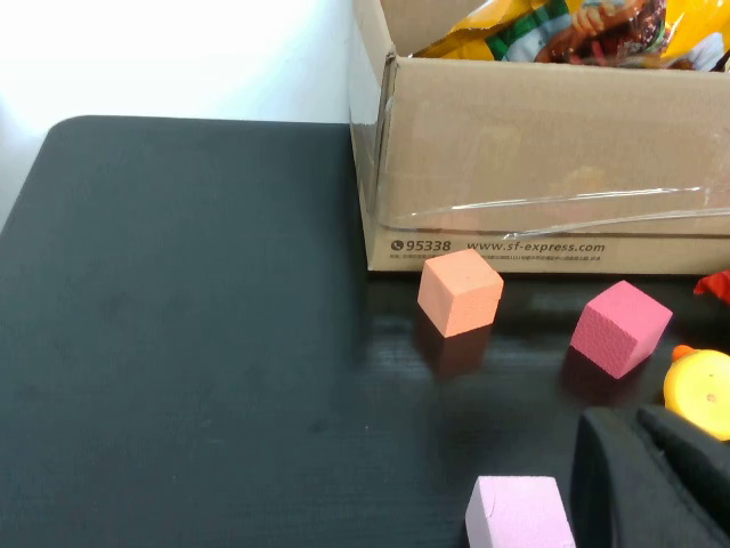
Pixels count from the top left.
### In a Ken Burns effect going from the pink cube at pixel (622, 324) to the orange block at pixel (460, 293), does the view drift left or right?
Left

### In a left-right mirrored copy of this photo, which side shows the pink cube at pixel (622, 324), left or right?
Left

